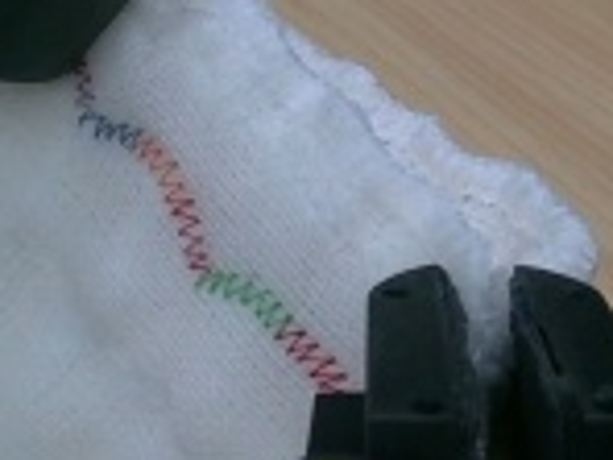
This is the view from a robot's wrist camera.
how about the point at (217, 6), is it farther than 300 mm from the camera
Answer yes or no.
No
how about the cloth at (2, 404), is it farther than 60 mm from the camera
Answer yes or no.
Yes
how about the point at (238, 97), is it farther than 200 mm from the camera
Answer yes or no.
No
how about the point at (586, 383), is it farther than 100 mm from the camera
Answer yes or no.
No
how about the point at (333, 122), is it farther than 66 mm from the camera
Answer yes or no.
Yes
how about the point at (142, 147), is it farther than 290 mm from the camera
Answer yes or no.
No
